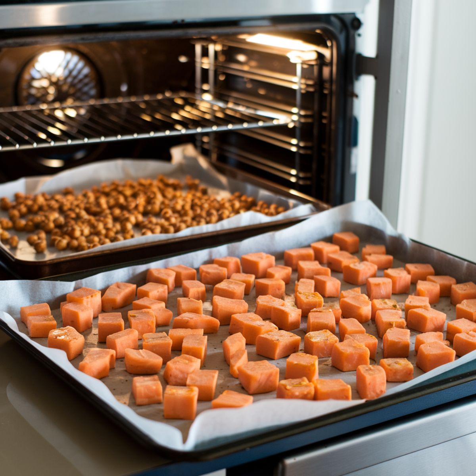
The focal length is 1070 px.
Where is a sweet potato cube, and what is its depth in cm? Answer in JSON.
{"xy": [196, 322], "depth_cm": 76.6}
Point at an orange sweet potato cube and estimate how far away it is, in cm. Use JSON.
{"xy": [277, 344], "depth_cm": 73.3}
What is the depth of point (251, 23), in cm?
89.3
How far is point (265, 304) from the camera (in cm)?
79.5
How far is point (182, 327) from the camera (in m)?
0.768
